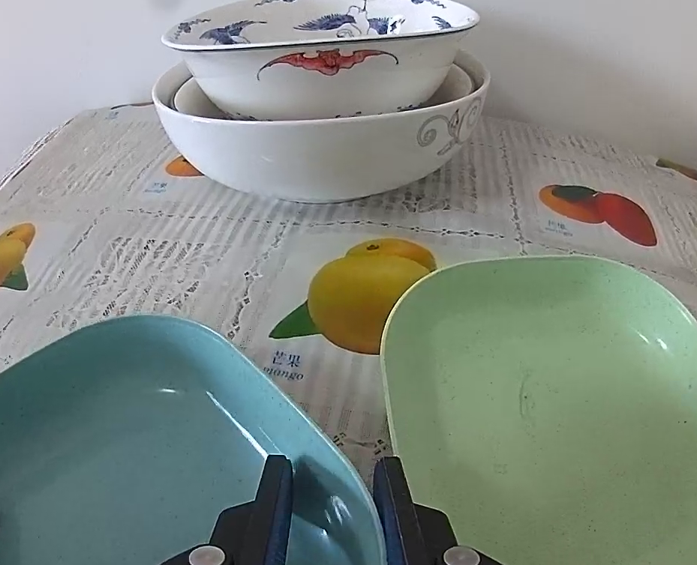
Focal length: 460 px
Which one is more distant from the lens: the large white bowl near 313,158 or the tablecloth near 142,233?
The tablecloth.

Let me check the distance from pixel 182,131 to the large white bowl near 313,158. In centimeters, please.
6.9cm.

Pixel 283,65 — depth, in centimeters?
18.9cm.

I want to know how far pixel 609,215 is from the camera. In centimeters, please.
26.2cm.

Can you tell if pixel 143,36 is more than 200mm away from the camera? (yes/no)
Yes.

